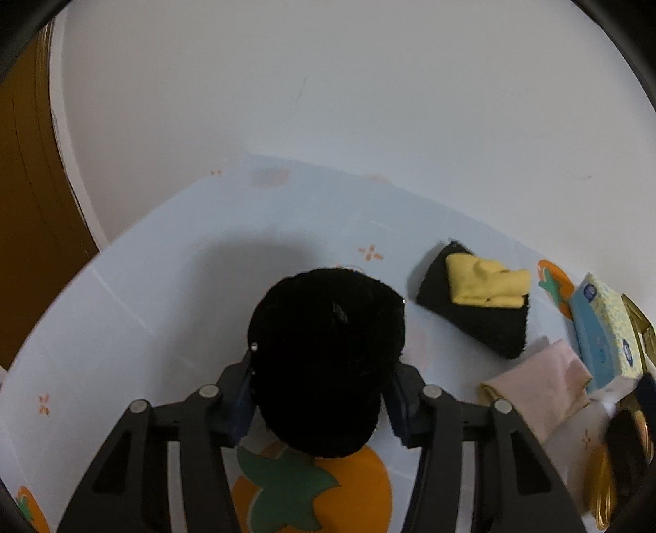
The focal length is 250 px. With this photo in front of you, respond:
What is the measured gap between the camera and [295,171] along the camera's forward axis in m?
0.31

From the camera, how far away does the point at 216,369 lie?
0.444ft

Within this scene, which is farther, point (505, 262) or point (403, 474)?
point (505, 262)

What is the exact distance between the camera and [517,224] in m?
0.26

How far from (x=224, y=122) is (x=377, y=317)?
0.38m

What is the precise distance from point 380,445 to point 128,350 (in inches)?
6.63

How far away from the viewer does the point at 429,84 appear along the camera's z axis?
0.653ft

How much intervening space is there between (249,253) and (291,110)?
0.21 metres

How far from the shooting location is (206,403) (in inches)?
2.72

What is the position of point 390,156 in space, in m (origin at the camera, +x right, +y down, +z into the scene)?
(0.086, -0.145, 0.281)

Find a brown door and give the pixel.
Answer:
[29,204]

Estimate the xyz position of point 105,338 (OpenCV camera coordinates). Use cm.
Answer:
(-15.7, 4.7, 13.3)

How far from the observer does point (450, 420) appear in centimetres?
6.0

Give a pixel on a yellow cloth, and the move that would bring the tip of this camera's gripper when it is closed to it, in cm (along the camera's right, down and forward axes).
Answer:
(484, 282), offset (11.8, -2.9, 2.6)

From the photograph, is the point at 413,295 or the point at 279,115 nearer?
the point at 413,295

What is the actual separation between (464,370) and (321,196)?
0.22 metres

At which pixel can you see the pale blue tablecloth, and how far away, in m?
[163, 287], 0.171 m

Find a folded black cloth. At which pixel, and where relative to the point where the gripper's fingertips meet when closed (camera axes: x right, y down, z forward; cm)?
(479,320), offset (11.4, -0.2, 2.4)

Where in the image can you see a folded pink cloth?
(540, 386)

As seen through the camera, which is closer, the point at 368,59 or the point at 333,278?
the point at 333,278

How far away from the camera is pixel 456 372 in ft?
0.47

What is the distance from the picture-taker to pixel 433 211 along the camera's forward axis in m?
0.28
